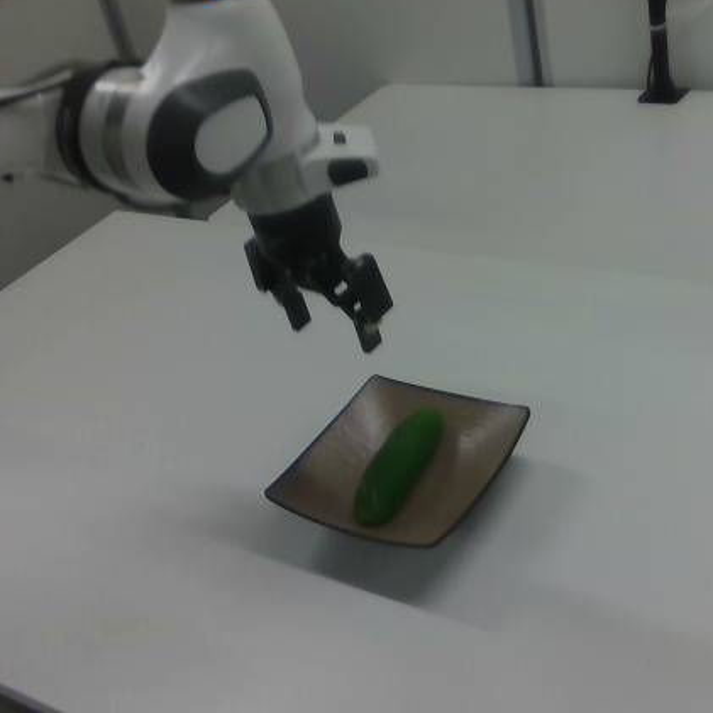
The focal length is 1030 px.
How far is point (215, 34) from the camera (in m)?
0.749
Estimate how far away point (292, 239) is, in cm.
87.1
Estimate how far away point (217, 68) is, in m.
0.748
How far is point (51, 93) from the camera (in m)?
0.764
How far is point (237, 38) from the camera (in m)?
0.758
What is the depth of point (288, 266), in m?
0.924
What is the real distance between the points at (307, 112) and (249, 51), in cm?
8.5
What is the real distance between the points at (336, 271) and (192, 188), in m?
0.188
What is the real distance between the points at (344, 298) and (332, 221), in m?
0.073
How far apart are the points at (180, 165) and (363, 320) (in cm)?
25.2
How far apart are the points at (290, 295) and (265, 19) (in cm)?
29.4
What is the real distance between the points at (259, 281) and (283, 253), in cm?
10.8
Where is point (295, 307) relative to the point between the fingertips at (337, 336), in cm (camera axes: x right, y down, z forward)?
-4.2, -2.8, 0.9
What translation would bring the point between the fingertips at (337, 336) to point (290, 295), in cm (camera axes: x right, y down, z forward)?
-4.5, -3.9, 0.1
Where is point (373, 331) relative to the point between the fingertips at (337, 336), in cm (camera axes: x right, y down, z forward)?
3.7, -0.6, -4.8
